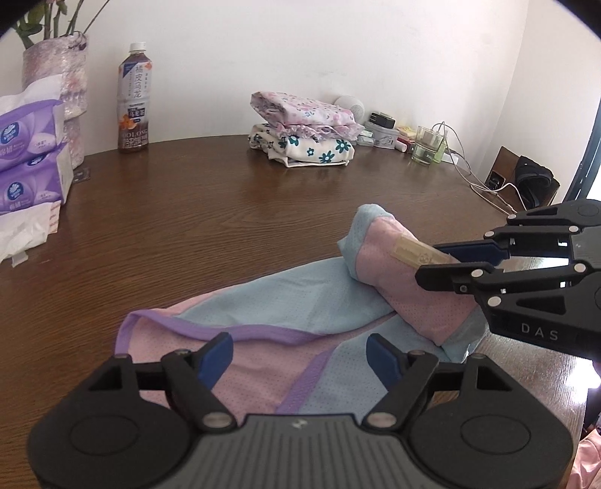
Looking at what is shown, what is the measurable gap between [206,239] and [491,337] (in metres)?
0.313

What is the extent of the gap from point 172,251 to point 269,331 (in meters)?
0.129

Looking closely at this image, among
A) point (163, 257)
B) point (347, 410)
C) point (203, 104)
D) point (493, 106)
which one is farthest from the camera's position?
point (493, 106)

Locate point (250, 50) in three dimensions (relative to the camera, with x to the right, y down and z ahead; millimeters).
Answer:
(-107, -477, 455)

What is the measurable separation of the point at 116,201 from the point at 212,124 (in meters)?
0.340

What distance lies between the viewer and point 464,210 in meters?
0.519

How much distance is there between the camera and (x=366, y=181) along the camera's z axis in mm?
486

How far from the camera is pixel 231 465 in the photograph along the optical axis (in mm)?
45

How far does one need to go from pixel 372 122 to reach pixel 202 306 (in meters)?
0.802

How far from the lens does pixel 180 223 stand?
0.277 metres

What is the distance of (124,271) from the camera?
0.211 metres

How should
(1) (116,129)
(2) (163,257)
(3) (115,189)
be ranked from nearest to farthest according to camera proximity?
1. (2) (163,257)
2. (3) (115,189)
3. (1) (116,129)

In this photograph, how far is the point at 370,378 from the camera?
17.8 cm

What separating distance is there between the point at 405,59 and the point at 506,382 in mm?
970

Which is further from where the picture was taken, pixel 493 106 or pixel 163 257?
pixel 493 106

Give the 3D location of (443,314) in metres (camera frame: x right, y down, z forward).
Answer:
(0.106, 0.032, 0.187)

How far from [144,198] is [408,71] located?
88.9 centimetres

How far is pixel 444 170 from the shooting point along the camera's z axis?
30.48 inches

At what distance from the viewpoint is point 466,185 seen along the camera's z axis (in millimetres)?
706

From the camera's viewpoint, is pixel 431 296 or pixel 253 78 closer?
pixel 431 296

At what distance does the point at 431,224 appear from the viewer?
1.342 feet

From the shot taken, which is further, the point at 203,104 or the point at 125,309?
the point at 203,104

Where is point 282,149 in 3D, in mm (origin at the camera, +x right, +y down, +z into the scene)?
(-30, -203, 434)
